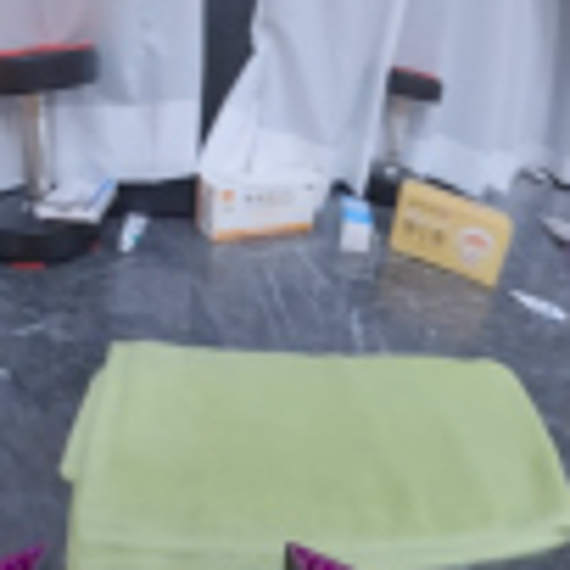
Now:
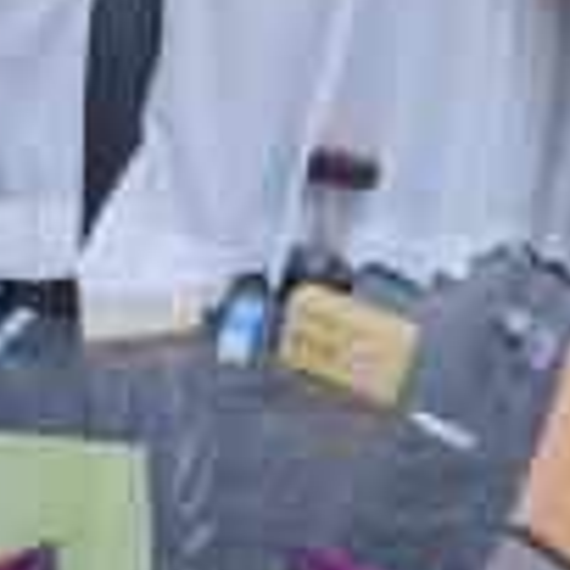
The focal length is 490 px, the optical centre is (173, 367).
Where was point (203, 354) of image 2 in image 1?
[327, 245]
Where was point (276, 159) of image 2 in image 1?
[364, 76]
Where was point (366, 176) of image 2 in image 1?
[435, 92]
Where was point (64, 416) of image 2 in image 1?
[227, 299]
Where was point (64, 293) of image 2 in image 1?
[183, 193]
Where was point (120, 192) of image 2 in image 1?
[236, 95]
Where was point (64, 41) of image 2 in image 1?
out of view
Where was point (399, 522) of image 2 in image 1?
[538, 375]
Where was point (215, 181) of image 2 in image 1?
[321, 87]
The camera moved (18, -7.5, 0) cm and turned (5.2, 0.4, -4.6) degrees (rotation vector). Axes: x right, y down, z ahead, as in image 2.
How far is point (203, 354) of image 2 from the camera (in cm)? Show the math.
Same point in image 1: (327, 245)
Lens distortion: too large to triangulate
Estimated depth ≈ 66.1 cm
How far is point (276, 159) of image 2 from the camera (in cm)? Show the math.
Same point in image 1: (364, 76)
Lens distortion: too large to triangulate
Estimated depth ≈ 66.5 cm
